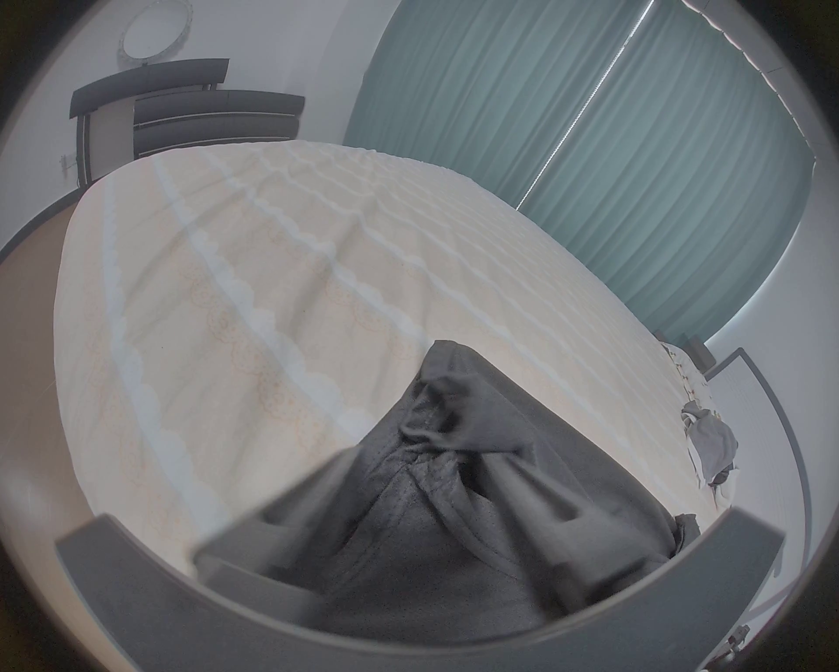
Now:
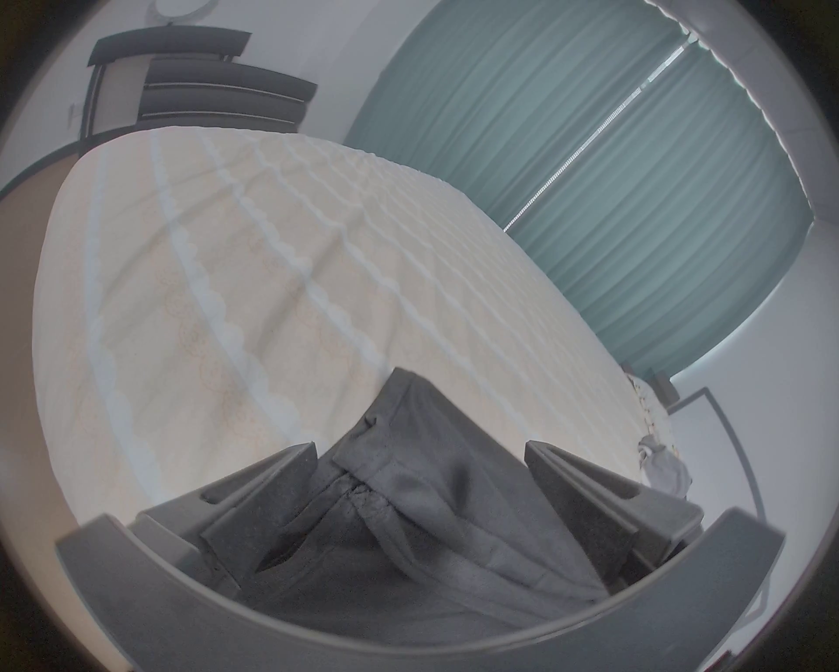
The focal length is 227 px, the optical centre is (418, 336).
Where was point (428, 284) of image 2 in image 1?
[453, 259]
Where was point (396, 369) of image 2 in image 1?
[436, 340]
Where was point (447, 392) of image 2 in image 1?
[490, 360]
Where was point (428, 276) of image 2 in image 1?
[452, 253]
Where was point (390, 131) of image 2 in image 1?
[385, 129]
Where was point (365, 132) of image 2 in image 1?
[360, 134]
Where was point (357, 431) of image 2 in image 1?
[406, 402]
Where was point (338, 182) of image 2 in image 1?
[347, 177]
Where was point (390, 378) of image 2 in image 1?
[431, 349]
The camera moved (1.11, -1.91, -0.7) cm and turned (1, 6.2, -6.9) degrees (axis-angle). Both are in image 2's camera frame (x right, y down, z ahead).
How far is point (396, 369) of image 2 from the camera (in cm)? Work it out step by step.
Same point in image 1: (436, 340)
Lens distortion: small
Without the rotation = (436, 340) rotated by (-1, -6.2, 6.9) degrees = (411, 345)
Parallax in y = 345 - 369 = -24 px
Pixels from centre = 345 - 336 = 9 px
Depth = (focal length × move down - pixels from centre × move ahead) / parallax = (227 × (-1.91) - 9 × (-0.7)) / (-24) = (-433.57 - (-6.3)) / (-24) = -427.27 / (-24) = 17.8 cm
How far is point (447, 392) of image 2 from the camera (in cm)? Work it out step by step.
Same point in image 1: (490, 360)
Lens distortion: small
Without the rotation = (490, 360) rotated by (-1, -6.2, 6.9) degrees = (460, 370)
Parallax in y = 370 - 392 = -22 px
Pixels from centre = 370 - 336 = 34 px
Depth = (focal length × move down - pixels from centre × move ahead) / parallax = (227 × (-1.91) - 34 × (-0.7)) / (-22) = (-433.57 - (-23.8)) / (-22) = -409.77 / (-22) = 18.6 cm
